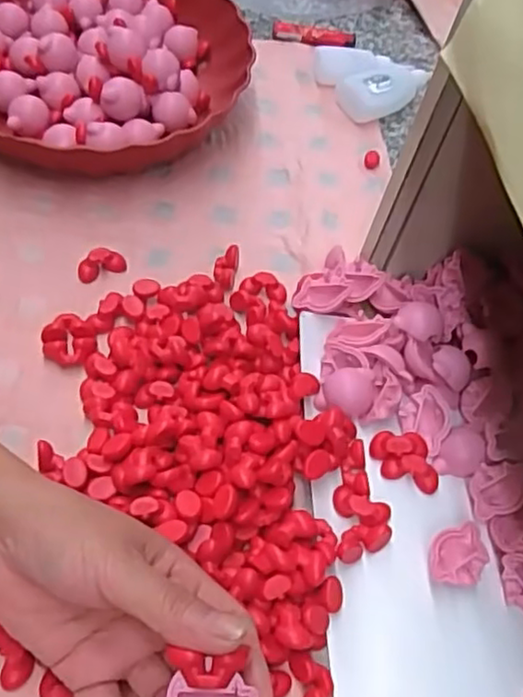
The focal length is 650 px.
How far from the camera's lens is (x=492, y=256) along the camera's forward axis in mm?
417

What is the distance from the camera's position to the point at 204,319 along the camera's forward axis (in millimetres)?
393

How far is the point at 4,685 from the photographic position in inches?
11.64

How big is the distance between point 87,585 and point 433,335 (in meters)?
0.237

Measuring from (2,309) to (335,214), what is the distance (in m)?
0.241

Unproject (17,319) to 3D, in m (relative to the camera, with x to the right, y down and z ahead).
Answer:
(-0.153, -0.018, 0.407)

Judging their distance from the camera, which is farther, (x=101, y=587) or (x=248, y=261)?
(x=248, y=261)

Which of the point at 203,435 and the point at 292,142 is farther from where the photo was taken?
the point at 292,142

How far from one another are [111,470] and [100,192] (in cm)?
22.4

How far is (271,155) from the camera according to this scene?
1.690ft

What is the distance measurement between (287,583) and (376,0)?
22.46 inches

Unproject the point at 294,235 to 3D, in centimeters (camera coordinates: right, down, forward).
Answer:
(2.4, -8.2, 47.5)

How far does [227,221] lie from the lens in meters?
0.476

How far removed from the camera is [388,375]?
37.9 centimetres

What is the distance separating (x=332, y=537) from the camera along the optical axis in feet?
1.127

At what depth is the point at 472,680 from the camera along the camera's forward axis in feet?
1.043

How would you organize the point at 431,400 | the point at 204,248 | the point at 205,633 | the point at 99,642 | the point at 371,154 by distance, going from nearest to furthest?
1. the point at 205,633
2. the point at 99,642
3. the point at 431,400
4. the point at 204,248
5. the point at 371,154

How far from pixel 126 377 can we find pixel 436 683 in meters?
0.231

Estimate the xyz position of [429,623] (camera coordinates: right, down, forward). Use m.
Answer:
(0.086, 0.142, 0.332)

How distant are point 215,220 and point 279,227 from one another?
1.83 inches

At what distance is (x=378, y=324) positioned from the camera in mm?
398

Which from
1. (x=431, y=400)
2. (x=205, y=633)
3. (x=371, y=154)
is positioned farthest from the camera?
(x=371, y=154)

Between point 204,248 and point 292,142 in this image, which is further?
point 292,142
